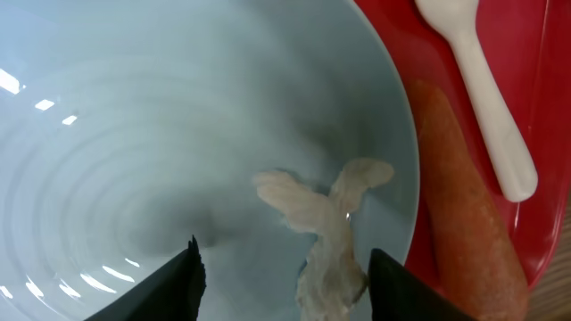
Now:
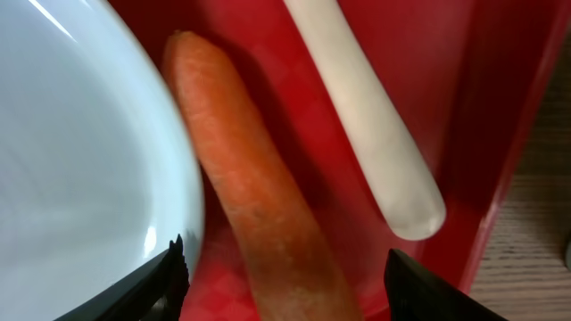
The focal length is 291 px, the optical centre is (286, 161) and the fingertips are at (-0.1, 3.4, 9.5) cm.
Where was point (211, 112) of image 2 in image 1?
[450, 128]
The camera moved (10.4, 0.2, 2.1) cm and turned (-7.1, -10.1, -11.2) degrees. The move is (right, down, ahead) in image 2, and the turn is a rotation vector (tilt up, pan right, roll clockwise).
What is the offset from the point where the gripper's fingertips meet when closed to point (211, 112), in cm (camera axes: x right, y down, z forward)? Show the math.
Match in image 1: (450, 128)
Lens distortion: small
Corrected for the turn = (450, 128) rotated by (7.1, 10.1, 11.2) degrees = (537, 127)
Parallax in x = 537 − 211 = 326 px
Pixels from centre = 537 − 286 = 251 px
Depth = (focal length × move right − pixels from centre × move ahead) ÷ parallax = (291 × 10.4 − 251 × 2.1) ÷ 326 = (3026.4 − 527.1) ÷ 326 = 2499.3 ÷ 326 = 7.7 cm
Right of the camera = (x − centre x) × depth ÷ focal length = (211 − 286) × 7.7 ÷ 291 = -2.0 cm
Down from the camera = (y − centre y) × depth ÷ focal length = (112 − 161) × 7.7 ÷ 291 = -1.3 cm
From the fingertips = (right, down, depth) − fingertips = (-2.0, -1.3, 7.7) − (-0.1, 3.4, 9.5) = (-1.9, -4.7, -1.8) cm
Would the fingertips close on that exact spot? no
